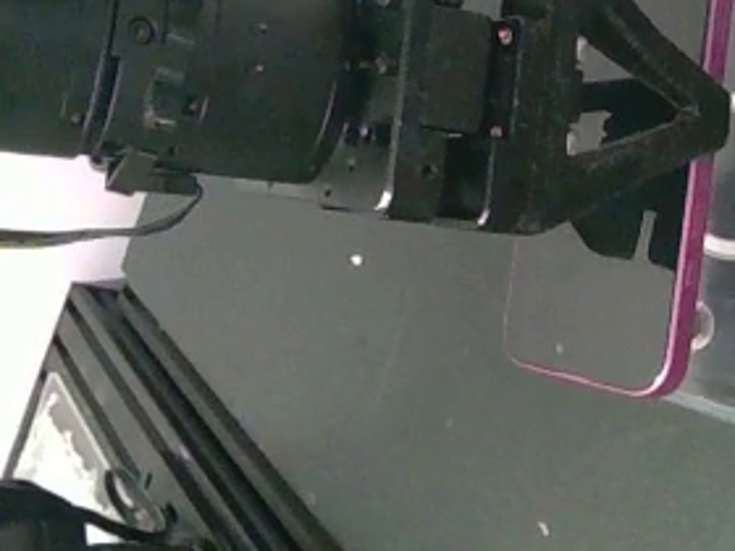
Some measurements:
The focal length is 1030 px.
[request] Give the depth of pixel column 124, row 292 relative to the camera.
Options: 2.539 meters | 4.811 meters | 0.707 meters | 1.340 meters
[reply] 0.707 meters
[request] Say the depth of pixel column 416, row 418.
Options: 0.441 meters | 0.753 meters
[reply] 0.441 meters
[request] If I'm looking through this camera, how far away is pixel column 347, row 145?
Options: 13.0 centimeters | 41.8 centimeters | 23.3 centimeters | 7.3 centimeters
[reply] 23.3 centimeters
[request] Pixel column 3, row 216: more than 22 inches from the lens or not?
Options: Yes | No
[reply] Yes
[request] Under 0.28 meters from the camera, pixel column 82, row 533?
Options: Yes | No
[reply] No
